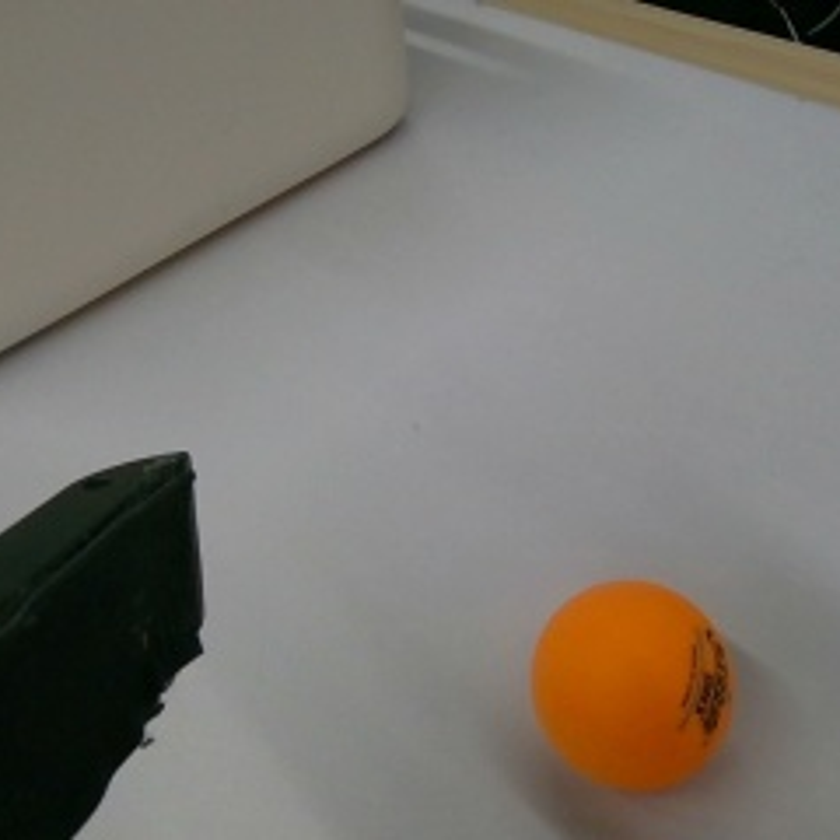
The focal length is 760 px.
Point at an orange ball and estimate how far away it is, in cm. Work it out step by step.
Location: (631, 673)
Edges: (633, 582), (633, 789)
Size in pixels = 789 − 582 = 207 px
Physical size ≈ 3.8 cm
Distance from the camera = focal length × physical size / size in pixels = 760 × 3.8 / 207 = 14.0 cm
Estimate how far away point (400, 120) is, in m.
0.350
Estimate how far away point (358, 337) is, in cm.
25.6
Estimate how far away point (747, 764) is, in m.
0.159
